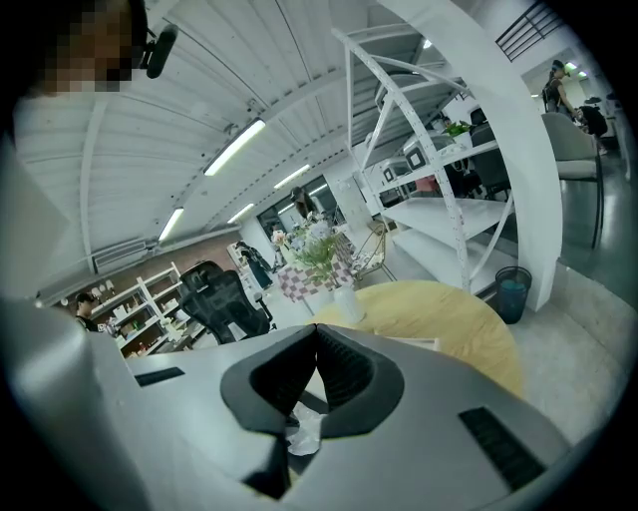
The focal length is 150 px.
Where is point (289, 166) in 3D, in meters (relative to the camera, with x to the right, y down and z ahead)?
(-0.818, -2.385, 3.834)

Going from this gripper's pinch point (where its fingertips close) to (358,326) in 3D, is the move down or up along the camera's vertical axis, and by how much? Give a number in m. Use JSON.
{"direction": "down", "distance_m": 0.163}

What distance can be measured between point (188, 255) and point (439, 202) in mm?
5866

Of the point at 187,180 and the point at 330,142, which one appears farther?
the point at 330,142

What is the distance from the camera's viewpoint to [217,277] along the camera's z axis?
0.994 m

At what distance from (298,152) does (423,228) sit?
3.838 meters

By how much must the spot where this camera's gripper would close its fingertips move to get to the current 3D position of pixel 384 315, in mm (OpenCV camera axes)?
(190, 127, 278)

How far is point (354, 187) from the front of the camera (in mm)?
4846

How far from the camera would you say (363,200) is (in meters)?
4.928

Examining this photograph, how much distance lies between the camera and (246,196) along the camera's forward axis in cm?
419.1

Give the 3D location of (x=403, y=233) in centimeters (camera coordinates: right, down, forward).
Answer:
(144.0, -31.8, 236.7)

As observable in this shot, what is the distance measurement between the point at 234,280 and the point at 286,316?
1.457 meters

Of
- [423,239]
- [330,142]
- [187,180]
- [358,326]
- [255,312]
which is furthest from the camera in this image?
[330,142]

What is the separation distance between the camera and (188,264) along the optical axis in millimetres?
3703

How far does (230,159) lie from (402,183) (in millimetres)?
3040

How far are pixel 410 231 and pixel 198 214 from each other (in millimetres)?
5251

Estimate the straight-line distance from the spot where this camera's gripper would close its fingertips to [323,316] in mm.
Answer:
466

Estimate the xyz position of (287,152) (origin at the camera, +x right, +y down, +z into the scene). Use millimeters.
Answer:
(-790, -2510, 3359)

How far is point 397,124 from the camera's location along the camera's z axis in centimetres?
90.3

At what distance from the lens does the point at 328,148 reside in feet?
13.106

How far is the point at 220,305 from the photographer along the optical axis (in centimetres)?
102.7

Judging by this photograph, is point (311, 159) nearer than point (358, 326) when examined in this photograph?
No

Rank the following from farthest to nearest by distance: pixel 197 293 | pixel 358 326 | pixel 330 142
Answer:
1. pixel 330 142
2. pixel 197 293
3. pixel 358 326

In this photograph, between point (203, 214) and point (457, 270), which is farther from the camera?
point (203, 214)

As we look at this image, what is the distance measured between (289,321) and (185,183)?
3158mm

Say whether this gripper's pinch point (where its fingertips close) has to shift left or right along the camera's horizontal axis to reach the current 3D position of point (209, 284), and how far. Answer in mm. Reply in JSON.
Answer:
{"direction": "left", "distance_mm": 793}

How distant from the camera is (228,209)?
14.215 ft
